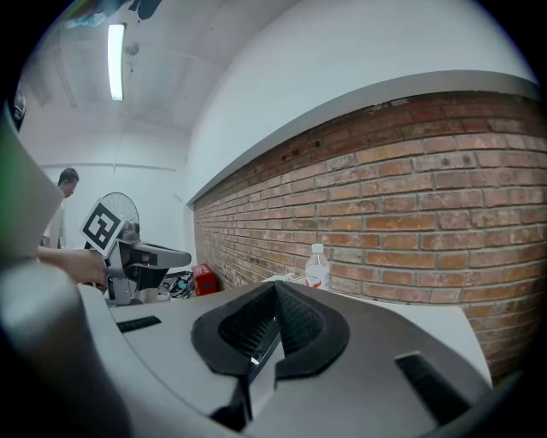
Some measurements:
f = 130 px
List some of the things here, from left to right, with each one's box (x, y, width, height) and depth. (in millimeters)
- red box: [191, 263, 26, 33]; 1166 mm
- clear plastic bottle: [305, 244, 25, 46]; 322 mm

